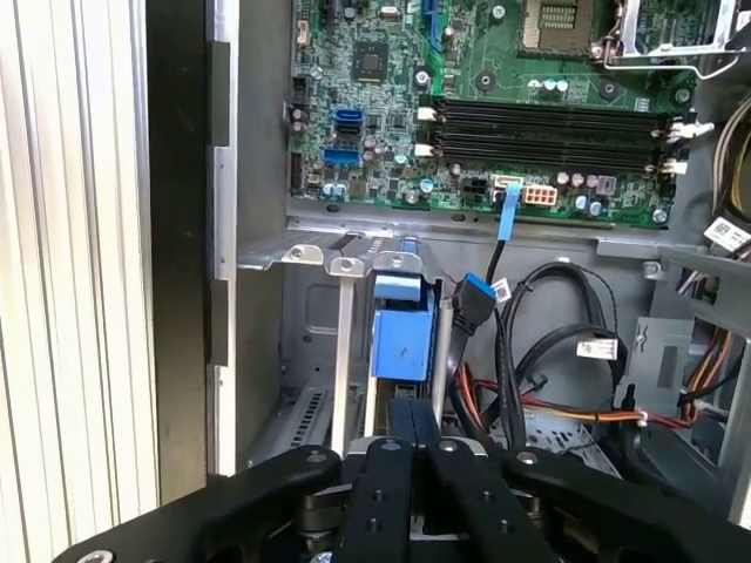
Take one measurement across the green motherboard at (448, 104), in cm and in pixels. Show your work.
Physical span ≈ 23.2 cm
Edges: (292, 95), (672, 117)
Apparent span = sqrt((672 - 292)^2 + (117 - 95)^2) = 381 px
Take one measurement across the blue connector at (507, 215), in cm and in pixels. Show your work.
Physical span ≈ 3.6 cm
Edges: (502, 240), (515, 182)
Apparent span = sqrt((515 - 502)^2 + (240 - 182)^2) = 59 px
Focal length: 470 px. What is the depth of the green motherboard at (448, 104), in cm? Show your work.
Distance = focal length * physical span / apparent span = 470 * 23.2 / 381 = 28.6 cm
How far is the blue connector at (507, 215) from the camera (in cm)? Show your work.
Distance = focal length * physical span / apparent span = 470 * 3.6 / 59 = 28.7 cm
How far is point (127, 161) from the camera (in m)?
0.329
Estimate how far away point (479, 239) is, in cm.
31.8
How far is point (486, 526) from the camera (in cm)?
7.9
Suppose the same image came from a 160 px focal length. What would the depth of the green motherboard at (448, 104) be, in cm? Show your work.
Distance = focal length * physical span / apparent span = 160 * 23.2 / 381 = 9.7 cm
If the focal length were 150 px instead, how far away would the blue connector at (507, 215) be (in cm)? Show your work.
Distance = focal length * physical span / apparent span = 150 * 3.6 / 59 = 9.2 cm
